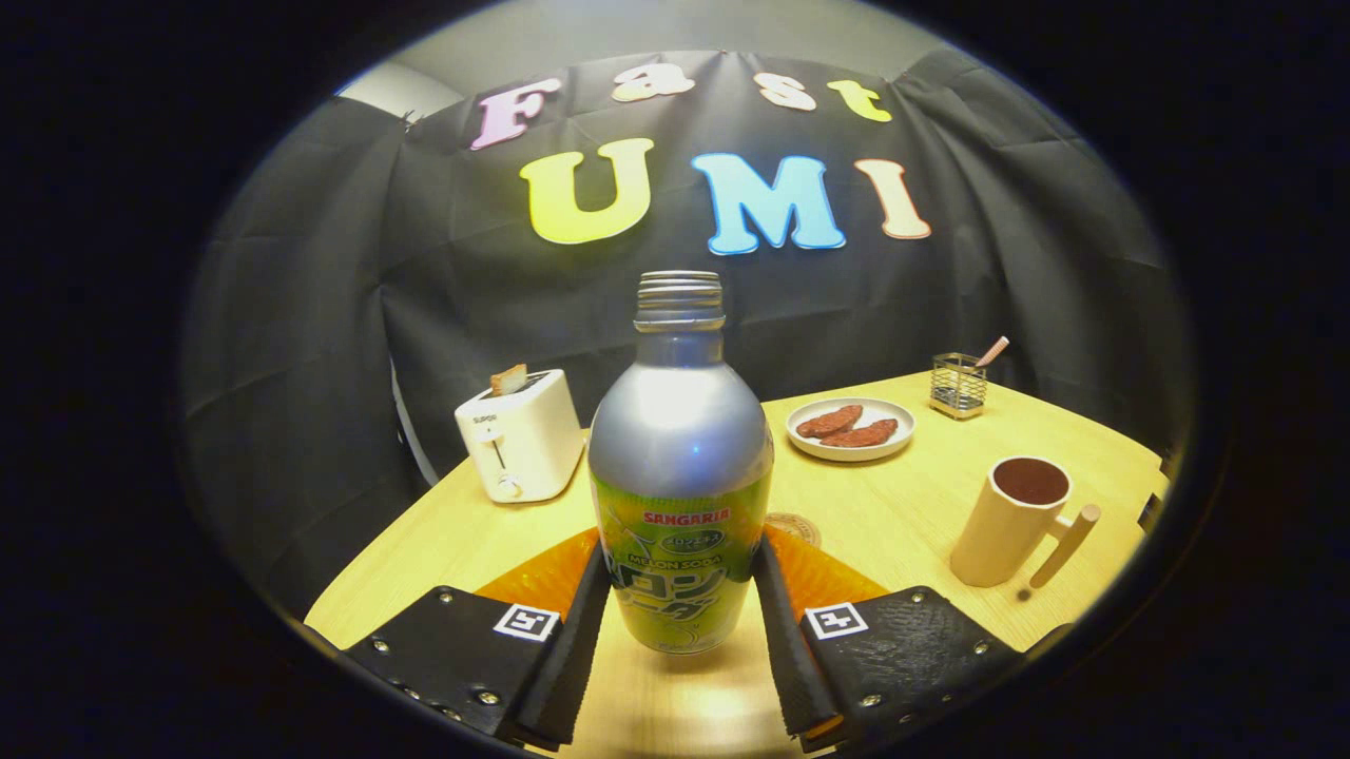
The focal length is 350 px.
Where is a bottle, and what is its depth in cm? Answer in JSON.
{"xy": [681, 441], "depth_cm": 9.0}
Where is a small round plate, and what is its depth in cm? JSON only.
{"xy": [879, 409], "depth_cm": 52.7}
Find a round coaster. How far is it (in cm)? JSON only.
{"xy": [785, 520], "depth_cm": 31.7}
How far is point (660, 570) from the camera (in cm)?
9.9
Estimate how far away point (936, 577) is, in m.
0.187
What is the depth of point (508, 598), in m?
0.077
